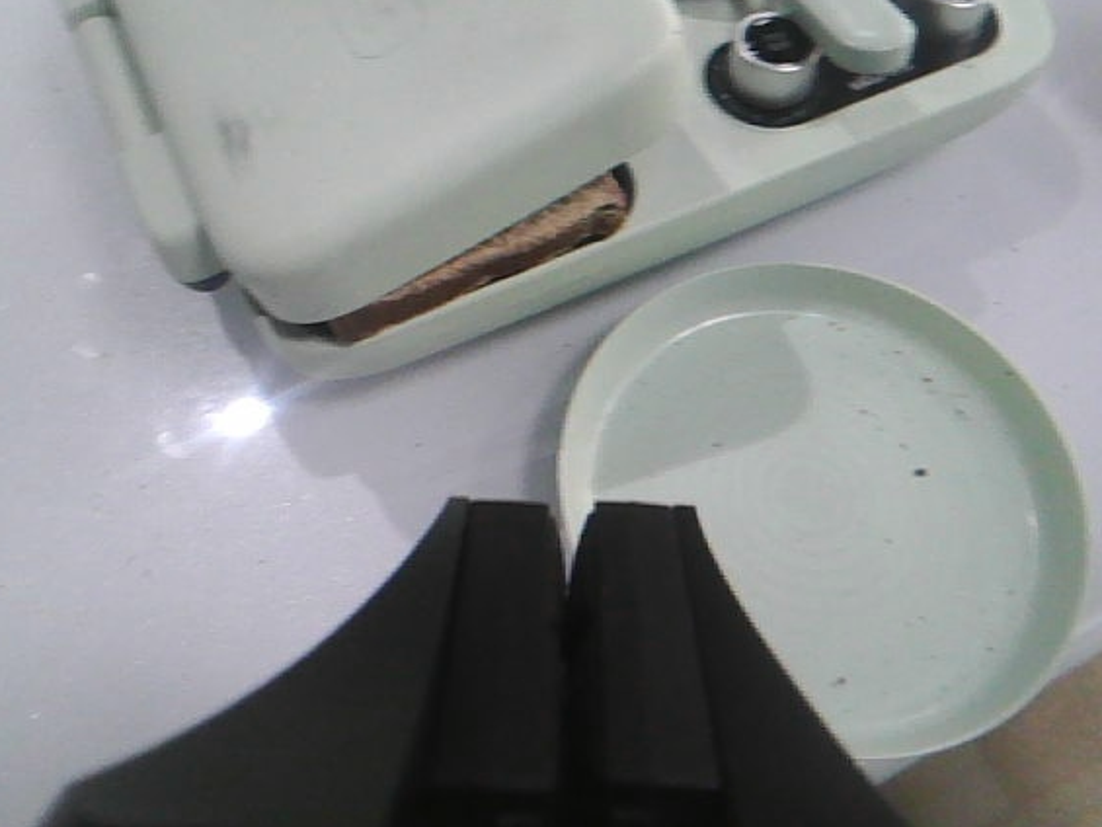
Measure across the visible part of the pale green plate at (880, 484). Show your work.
Physical size ≈ 18.6 cm
Opposite edges: (626, 319), (1057, 655)
Apparent size = √((1057 - 626)² + (655 - 319)²) = 546 px
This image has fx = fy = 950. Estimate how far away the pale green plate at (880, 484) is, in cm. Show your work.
Depth = focal length × physical size / apparent size = 950 × 18.6 / 546 = 32.4 cm
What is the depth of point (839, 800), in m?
0.069
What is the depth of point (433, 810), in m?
0.072
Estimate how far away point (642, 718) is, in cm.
7.6
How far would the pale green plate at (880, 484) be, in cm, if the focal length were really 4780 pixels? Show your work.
Depth = focal length × physical size / apparent size = 4780 × 18.6 / 546 = 162.8 cm
